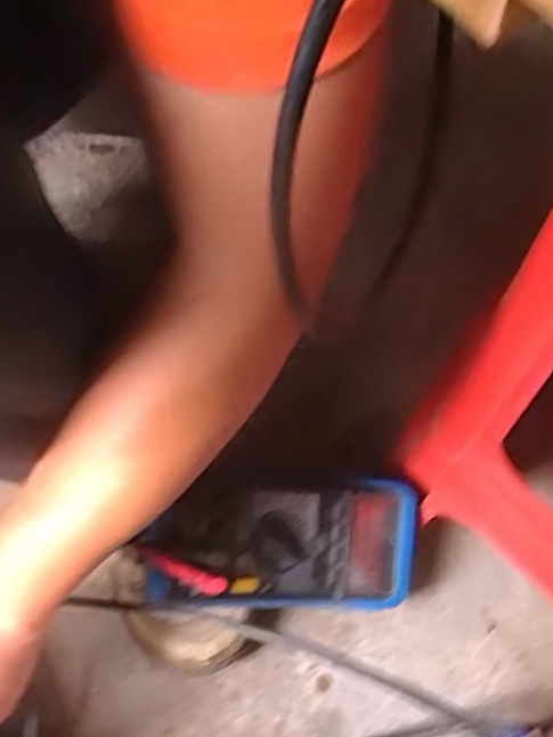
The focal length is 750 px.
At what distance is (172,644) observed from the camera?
20.12 inches

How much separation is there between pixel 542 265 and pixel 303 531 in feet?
0.758

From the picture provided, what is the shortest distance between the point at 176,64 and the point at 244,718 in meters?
0.429

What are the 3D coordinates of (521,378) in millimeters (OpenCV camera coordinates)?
(137, 8, 430)

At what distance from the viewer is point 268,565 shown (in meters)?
0.502

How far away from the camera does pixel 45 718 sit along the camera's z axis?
500 millimetres

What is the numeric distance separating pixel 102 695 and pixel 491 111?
2.067 feet

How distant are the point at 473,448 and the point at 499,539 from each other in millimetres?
67

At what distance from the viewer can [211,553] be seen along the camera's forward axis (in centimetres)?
46.6

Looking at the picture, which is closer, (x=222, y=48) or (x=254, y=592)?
(x=222, y=48)

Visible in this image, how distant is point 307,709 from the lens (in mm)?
514

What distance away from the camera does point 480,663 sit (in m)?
0.529

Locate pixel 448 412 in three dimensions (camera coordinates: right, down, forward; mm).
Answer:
(113, 31, 498)

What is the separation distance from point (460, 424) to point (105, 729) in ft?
1.070

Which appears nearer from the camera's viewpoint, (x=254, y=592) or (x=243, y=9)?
(x=243, y=9)

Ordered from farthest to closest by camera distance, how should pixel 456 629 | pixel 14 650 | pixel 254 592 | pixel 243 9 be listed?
pixel 456 629 > pixel 254 592 > pixel 14 650 > pixel 243 9

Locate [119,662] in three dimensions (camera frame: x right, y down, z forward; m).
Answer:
(-0.117, 0.216, 0.525)

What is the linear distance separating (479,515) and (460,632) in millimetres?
116

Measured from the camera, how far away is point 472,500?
487mm

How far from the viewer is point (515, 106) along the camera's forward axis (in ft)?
2.472

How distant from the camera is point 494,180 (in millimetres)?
787

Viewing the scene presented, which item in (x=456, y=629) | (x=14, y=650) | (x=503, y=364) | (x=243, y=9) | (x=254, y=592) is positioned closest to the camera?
(x=243, y=9)
